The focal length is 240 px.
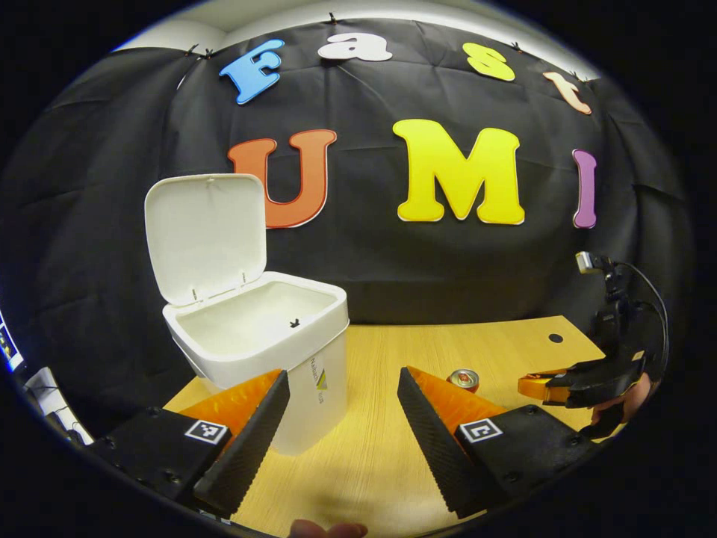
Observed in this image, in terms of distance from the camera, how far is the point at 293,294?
1.196 ft

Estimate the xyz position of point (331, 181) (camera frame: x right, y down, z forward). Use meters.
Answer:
(-0.067, -0.253, 0.567)

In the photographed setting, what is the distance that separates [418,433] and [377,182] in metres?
0.574

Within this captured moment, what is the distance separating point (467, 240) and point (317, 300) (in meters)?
0.427

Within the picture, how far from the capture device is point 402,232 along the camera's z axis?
0.581 meters

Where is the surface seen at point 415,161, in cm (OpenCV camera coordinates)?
(14.4, -30.4, 52.7)

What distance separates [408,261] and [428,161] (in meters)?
0.294

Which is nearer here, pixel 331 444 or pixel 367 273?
pixel 331 444

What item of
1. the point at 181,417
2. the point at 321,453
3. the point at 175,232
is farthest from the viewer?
the point at 321,453

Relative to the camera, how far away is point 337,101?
505 millimetres

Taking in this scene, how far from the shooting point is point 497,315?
25.21 inches

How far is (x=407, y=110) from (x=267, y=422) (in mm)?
716

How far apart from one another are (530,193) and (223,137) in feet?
2.944

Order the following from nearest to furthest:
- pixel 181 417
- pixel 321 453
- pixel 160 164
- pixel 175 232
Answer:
pixel 181 417 < pixel 175 232 < pixel 321 453 < pixel 160 164

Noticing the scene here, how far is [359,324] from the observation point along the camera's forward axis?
0.704m

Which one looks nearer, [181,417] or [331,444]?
[181,417]

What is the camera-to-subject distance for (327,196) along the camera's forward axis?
0.578m

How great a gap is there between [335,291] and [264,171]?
1.569 ft

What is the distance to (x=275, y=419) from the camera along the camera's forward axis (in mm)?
101

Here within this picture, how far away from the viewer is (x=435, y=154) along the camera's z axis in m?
0.515

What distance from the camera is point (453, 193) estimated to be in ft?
1.760

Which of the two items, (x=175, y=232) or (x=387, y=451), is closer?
(x=175, y=232)

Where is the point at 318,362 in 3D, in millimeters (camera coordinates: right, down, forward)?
(-45, 122, 252)
